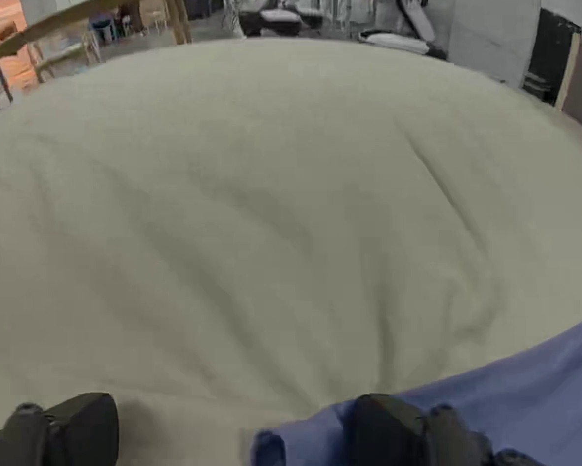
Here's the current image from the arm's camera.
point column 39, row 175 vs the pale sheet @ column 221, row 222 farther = point column 39, row 175
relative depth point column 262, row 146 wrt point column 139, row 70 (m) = -0.222
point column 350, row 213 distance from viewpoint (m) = 0.169
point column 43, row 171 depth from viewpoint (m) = 0.198
